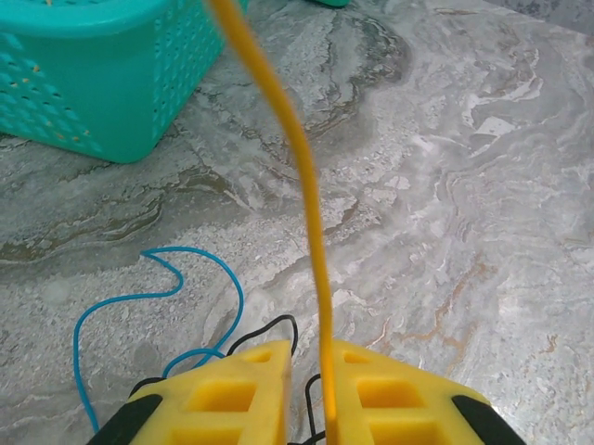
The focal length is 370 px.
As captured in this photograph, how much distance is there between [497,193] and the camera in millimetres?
239

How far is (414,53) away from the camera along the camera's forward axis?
328 millimetres

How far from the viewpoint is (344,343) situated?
0.087 metres

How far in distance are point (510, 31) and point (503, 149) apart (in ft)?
0.647

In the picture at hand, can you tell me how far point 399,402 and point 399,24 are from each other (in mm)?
375

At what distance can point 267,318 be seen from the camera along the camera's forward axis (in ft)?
0.568

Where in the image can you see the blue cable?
(241,298)

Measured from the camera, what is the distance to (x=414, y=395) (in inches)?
2.56

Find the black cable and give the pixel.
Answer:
[278, 319]

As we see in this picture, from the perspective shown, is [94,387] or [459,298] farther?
[459,298]

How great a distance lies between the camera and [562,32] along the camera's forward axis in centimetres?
38.8

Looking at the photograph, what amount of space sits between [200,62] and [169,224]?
0.118m

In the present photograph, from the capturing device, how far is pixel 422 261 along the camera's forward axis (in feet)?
0.661

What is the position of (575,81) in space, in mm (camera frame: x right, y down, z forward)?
(255, -132, 334)

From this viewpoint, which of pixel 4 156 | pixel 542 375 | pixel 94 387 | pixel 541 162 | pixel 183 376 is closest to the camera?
pixel 183 376

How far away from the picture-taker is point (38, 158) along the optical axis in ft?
0.691

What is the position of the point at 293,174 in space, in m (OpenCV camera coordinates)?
(-0.005, -0.030, 0.227)

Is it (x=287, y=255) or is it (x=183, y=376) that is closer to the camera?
(x=183, y=376)

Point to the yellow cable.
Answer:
(307, 186)

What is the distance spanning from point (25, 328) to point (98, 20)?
5.17 inches
